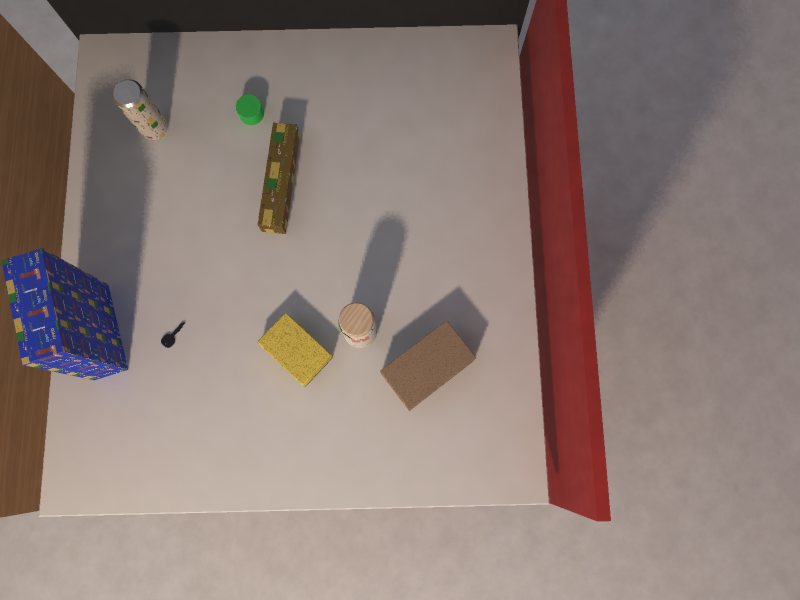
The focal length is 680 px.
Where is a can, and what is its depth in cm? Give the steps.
Position in the image: (140, 109)
Edge pixels: (119, 83), (162, 135)
Size in the image = √((162 − 119)² + (135 − 83)²) = 67 px
Physical size ≈ 12.6 cm
Depth = focal length × physical size / size in the image = 680 × 12.6 / 67 = 127.9 cm
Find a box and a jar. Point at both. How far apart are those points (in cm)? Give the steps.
Box: at (427, 365), depth ≈ 114.0 cm
Jar: at (358, 325), depth ≈ 108.1 cm
Offset in the image plane ≈ 13.2 cm
Depth offset = 114.0 − 108.1 = 5.9 cm
Straight-line distance = √(offset in the image plane² + depth offset²) = √(13.2² + 5.9²) = 14.5 cm
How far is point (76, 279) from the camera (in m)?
1.086
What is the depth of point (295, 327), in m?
1.170
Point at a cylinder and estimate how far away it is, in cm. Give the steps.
Position in the image: (249, 109)
Edge pixels: (243, 96), (257, 123)
Size in the image = √((257 − 243)² + (123 − 96)²) = 30 px
Physical size ≈ 5.6 cm
Depth = focal length × physical size / size in the image = 680 × 5.6 / 30 = 126.9 cm
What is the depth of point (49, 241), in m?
1.455
